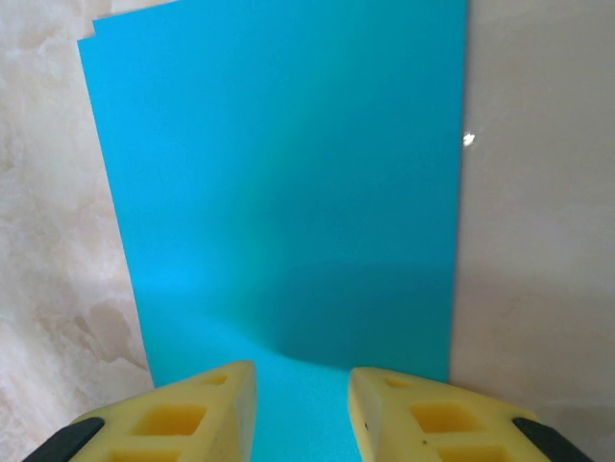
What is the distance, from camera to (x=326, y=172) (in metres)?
0.078

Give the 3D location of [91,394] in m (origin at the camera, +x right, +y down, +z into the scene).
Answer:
(-0.099, 0.073, 0.172)

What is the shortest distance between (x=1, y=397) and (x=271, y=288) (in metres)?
0.264

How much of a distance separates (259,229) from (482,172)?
5.1 centimetres

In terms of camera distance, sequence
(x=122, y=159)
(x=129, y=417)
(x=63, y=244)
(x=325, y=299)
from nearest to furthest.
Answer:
1. (x=129, y=417)
2. (x=325, y=299)
3. (x=122, y=159)
4. (x=63, y=244)

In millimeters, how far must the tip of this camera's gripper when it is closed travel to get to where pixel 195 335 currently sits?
43

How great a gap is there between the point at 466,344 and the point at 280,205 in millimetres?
49

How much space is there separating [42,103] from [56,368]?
0.131 m

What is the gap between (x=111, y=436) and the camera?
0.059 m

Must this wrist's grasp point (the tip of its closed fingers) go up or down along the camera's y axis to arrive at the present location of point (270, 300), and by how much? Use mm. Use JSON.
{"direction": "up", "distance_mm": 19}

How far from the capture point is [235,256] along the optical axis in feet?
0.323

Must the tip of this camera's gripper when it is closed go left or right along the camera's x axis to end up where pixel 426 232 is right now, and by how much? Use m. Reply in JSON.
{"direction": "right", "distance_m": 0.022}

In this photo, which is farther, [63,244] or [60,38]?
[63,244]

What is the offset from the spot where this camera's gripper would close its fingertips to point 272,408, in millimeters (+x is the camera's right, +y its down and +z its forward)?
(-11, 15, 15)

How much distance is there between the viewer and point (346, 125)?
0.073 m

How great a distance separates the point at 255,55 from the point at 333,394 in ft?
0.263

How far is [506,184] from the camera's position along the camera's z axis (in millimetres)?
62

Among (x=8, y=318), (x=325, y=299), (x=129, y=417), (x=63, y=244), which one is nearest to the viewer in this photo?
(x=129, y=417)

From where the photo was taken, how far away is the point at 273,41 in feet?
0.247

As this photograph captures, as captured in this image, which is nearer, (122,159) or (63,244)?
(122,159)

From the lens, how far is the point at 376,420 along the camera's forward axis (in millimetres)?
74

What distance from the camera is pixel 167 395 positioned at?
7.2 cm

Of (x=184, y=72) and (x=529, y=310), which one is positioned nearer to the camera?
(x=529, y=310)

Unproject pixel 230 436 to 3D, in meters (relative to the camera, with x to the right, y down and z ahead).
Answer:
(-0.014, 0.036, 0.067)

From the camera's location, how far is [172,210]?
106 mm

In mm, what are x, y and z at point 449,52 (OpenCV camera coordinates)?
(23, -29, 60)
